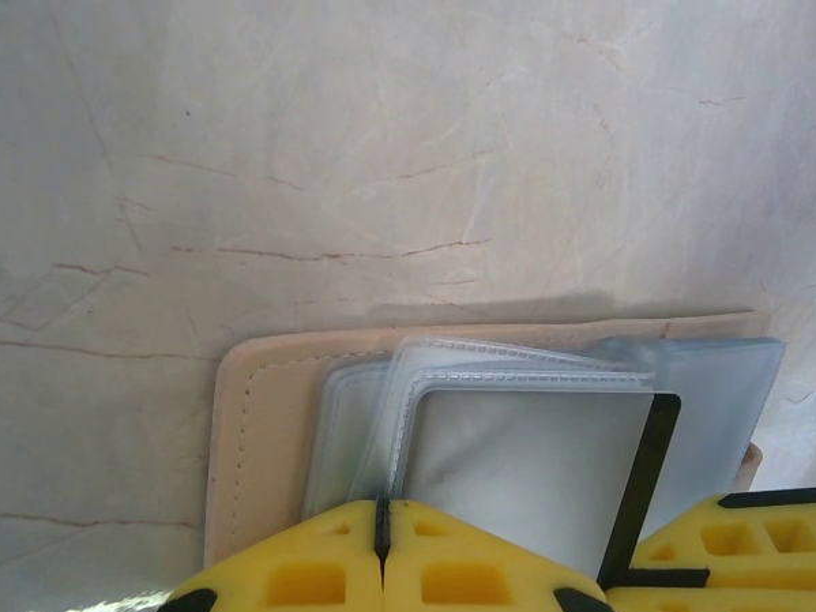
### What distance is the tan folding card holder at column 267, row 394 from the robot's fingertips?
Distance from the claw tips to the tan folding card holder at column 267, row 394 is estimated at 3.5 centimetres.

